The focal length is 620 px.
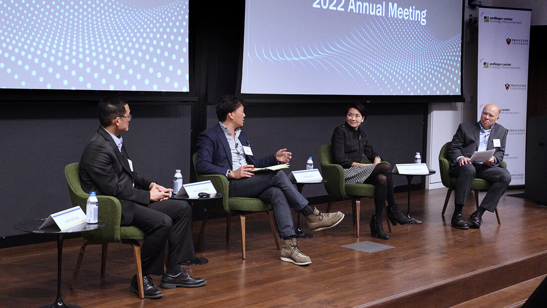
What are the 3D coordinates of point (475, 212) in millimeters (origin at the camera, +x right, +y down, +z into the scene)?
(1859, 534, 5730)

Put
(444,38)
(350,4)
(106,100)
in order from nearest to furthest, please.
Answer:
1. (106,100)
2. (350,4)
3. (444,38)

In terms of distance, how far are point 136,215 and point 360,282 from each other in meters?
1.44

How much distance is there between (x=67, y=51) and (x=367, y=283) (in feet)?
8.84

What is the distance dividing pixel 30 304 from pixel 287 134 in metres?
3.51

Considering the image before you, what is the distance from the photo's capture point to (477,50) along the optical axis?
8.20m

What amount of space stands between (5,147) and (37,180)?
1.16 feet

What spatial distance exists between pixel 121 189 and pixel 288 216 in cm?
129

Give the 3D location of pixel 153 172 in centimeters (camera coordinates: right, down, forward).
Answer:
(-103, 16, 536)

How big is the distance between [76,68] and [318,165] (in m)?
2.96

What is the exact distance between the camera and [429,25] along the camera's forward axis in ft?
24.5

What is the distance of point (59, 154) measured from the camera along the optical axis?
15.6 ft

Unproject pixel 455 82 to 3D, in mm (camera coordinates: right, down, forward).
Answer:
(2282, -902, 7818)

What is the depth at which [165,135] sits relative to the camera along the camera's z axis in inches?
213

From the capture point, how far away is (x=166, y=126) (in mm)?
5412

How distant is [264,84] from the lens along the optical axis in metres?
5.78

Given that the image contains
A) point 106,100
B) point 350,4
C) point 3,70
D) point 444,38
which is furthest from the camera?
point 444,38

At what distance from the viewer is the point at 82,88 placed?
4674 millimetres

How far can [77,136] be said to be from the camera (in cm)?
485

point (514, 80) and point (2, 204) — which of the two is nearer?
point (2, 204)

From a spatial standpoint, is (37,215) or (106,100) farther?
(37,215)

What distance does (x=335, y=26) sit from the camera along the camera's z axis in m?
6.37
